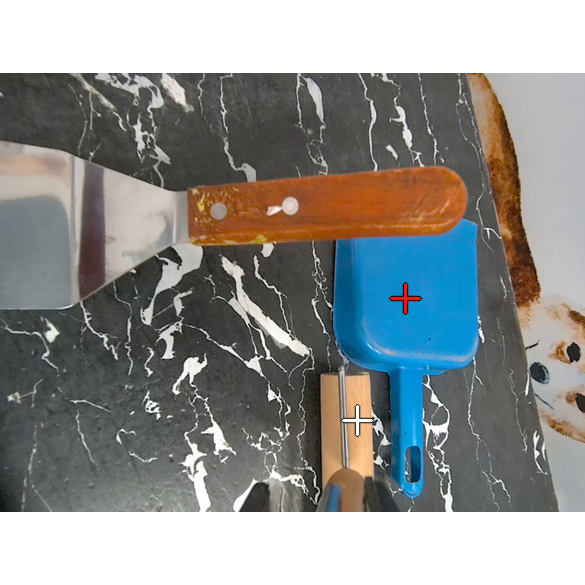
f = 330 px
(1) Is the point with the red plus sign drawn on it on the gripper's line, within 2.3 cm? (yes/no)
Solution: no
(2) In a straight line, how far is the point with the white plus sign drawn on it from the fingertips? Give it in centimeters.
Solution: 9.5 cm
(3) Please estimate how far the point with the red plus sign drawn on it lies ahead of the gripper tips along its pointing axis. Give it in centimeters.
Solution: 13.5 cm
